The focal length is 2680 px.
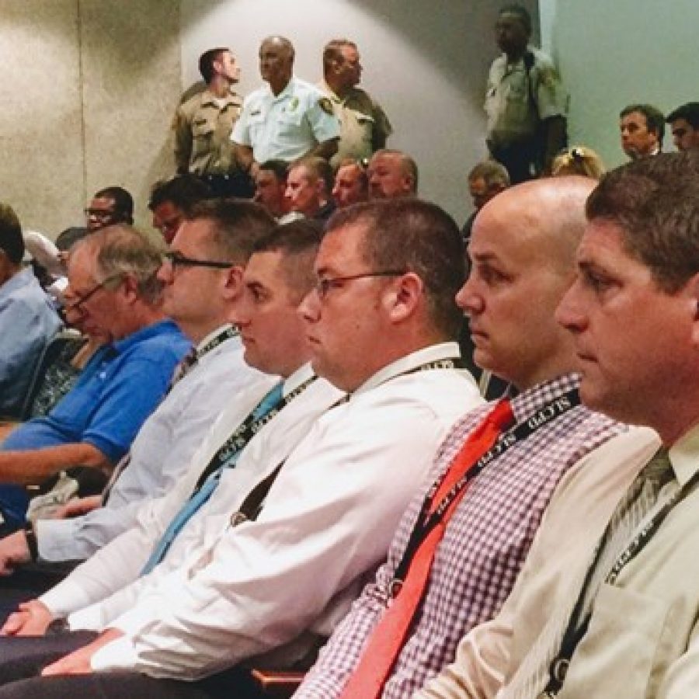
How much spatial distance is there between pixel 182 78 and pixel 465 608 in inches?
607

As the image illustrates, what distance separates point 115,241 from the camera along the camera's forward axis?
693 cm

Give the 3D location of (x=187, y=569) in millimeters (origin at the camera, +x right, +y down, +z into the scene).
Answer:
(-281, 382, 4658)

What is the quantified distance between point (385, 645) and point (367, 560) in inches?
15.5

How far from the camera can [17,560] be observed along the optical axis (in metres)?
5.74

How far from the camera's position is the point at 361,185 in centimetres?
1316

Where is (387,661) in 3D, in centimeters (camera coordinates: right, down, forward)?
(5, 42, 360)

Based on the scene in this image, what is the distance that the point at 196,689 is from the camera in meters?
4.12

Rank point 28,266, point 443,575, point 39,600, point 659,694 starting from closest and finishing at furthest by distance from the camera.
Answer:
point 659,694 < point 443,575 < point 39,600 < point 28,266

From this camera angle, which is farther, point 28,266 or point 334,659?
point 28,266

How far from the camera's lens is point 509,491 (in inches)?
136

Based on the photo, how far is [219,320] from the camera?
6.12 metres

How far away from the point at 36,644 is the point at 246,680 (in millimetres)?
572

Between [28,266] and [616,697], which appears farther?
[28,266]

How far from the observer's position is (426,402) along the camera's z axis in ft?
13.4

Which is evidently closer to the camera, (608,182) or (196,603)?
(608,182)

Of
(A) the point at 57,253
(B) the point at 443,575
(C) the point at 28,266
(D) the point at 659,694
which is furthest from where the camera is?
(A) the point at 57,253

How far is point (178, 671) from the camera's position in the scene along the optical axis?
4.09 meters

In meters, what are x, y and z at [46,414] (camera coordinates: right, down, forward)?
(-0.84, 0.18, 7.45)

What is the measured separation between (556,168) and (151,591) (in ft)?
22.2

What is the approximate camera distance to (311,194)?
42.8 ft

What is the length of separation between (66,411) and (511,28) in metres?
10.2

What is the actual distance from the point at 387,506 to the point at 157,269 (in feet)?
9.74
